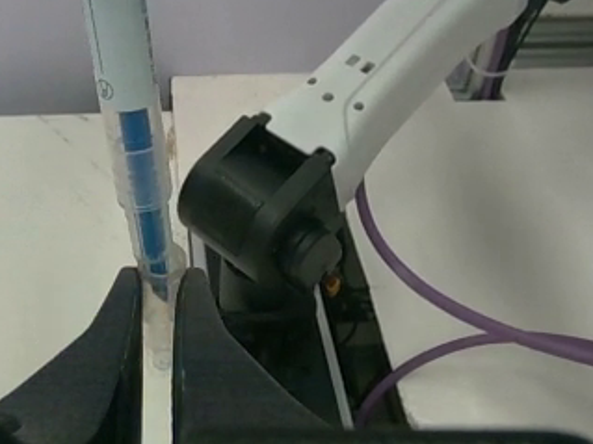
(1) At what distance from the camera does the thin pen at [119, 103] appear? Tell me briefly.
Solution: I'd say 0.115 m.
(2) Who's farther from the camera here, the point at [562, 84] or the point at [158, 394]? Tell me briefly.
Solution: The point at [562, 84] is further away.
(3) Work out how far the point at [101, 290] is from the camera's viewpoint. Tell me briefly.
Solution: Roughly 0.510 m.
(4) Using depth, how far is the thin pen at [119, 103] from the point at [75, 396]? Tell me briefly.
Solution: Around 0.051 m.
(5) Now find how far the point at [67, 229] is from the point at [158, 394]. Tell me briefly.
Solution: Close to 0.441 m.
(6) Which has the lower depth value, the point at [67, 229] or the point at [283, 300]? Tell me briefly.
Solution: That's the point at [283, 300].
